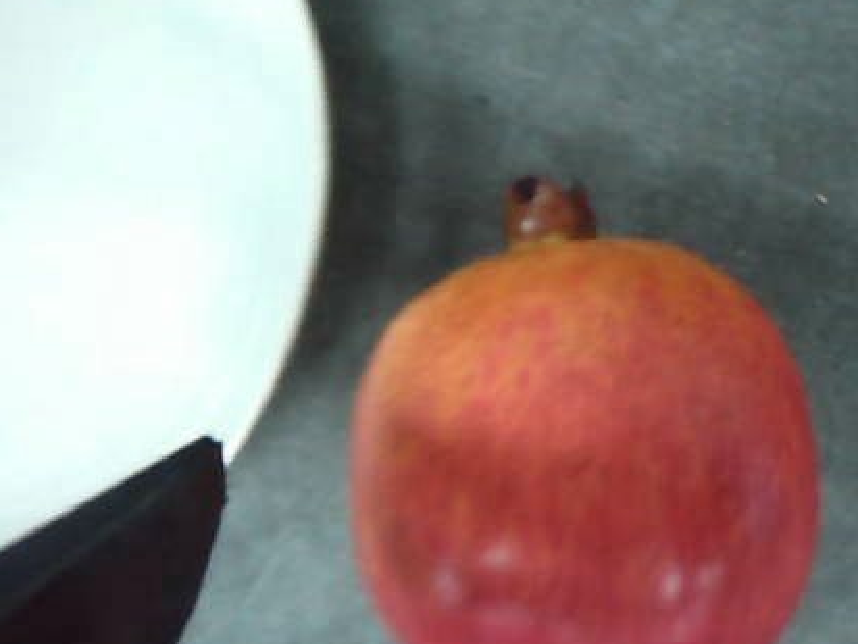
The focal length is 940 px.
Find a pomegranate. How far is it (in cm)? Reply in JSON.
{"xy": [586, 490], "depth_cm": 12.2}
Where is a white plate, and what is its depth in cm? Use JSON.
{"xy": [96, 90], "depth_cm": 21.2}
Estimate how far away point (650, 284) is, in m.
0.137
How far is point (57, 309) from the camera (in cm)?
21.0
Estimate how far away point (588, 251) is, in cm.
14.4
